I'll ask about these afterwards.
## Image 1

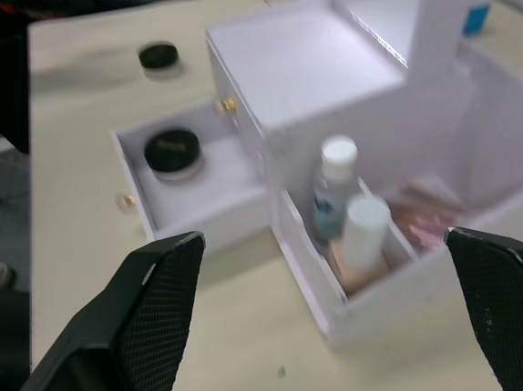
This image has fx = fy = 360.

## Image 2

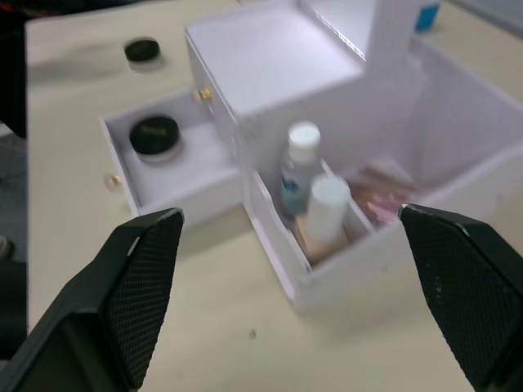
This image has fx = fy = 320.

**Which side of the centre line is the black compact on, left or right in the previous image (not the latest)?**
left

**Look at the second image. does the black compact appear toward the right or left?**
left

